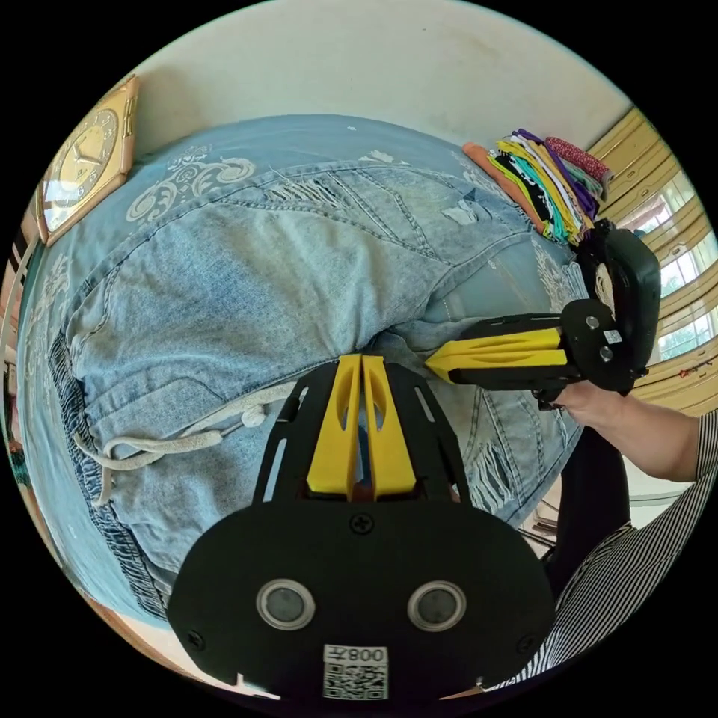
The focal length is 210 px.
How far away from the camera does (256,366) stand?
0.491 ft

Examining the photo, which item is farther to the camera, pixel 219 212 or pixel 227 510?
pixel 219 212

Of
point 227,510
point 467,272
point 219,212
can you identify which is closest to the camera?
point 227,510

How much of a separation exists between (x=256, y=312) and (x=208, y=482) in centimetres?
14.5

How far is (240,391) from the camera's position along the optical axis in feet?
0.471

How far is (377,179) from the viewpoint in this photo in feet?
0.896

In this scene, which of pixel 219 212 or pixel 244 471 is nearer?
pixel 244 471

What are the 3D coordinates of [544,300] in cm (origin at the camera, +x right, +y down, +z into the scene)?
(39.0, -14.0, 33.3)

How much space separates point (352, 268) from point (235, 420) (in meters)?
0.173

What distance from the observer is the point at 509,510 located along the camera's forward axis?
190 millimetres

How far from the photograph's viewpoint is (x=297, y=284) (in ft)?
0.592

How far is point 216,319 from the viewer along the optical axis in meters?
0.153

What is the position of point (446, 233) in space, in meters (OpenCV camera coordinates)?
(0.130, -0.205, 0.273)

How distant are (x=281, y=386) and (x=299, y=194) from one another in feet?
0.848

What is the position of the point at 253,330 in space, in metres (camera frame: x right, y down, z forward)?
(-0.089, -0.030, 0.158)

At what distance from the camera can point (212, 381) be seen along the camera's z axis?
0.455 ft

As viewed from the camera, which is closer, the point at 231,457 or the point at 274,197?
the point at 231,457

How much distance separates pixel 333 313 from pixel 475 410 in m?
0.176

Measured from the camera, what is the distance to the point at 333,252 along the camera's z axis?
201 millimetres

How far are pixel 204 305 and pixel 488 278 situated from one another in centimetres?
37.4

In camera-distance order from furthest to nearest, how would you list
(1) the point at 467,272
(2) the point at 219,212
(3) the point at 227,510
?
(1) the point at 467,272 → (2) the point at 219,212 → (3) the point at 227,510

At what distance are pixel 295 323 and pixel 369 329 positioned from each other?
6.3 centimetres

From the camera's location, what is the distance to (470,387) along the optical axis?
8.23 inches
